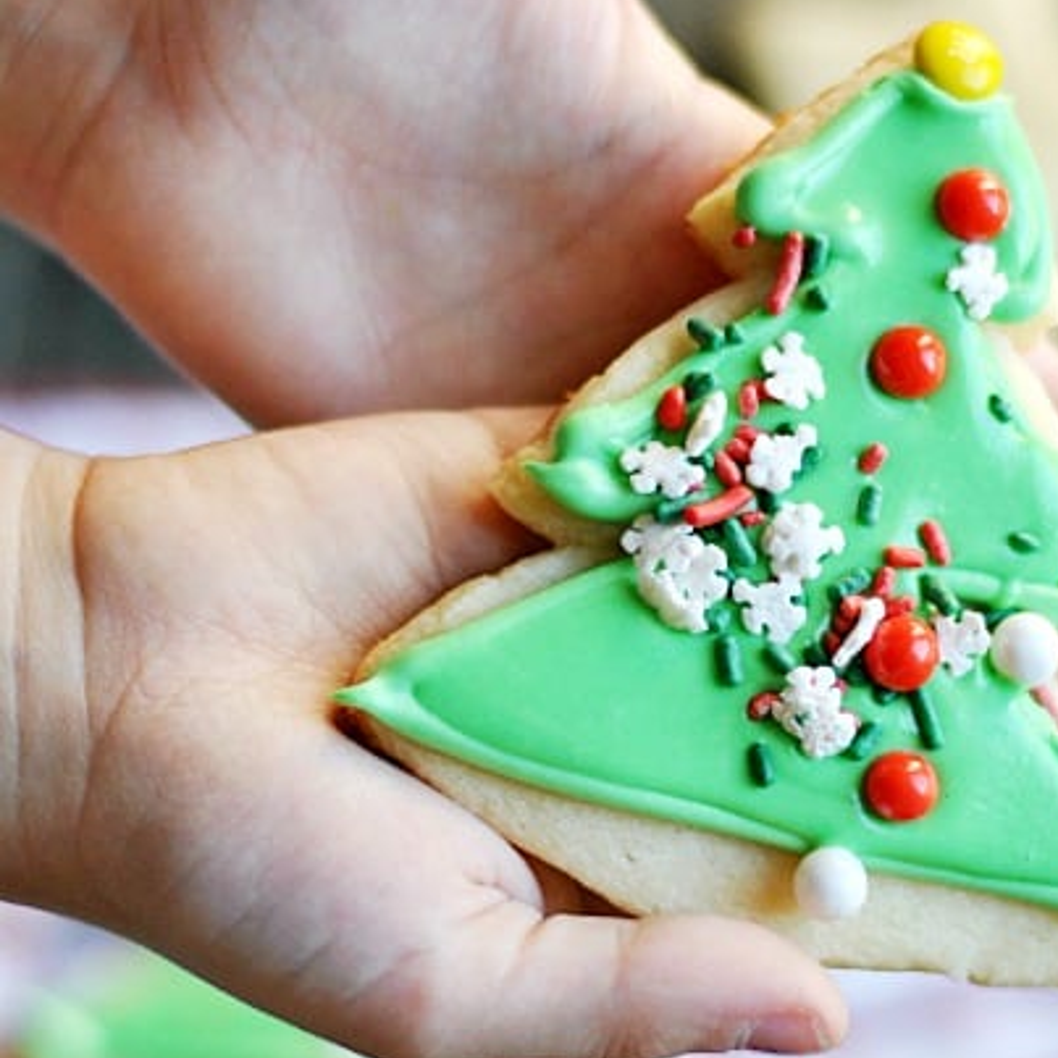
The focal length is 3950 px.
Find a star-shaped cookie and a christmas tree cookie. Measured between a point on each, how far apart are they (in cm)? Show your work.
Star-shaped cookie: pixel (1048, 43), depth ≈ 53.0 cm
Christmas tree cookie: pixel (817, 576), depth ≈ 34.9 cm
Gap across the image ≈ 7.9 cm
Depth gap = 53.0 − 34.9 = 18.1 cm
Straight-line distance = √(gap across the image² + depth gap²) = √(7.9² + 18.1²) = 19.7 cm
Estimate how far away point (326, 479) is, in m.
0.364
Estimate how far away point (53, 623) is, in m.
0.354
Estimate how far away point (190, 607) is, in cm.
35.5
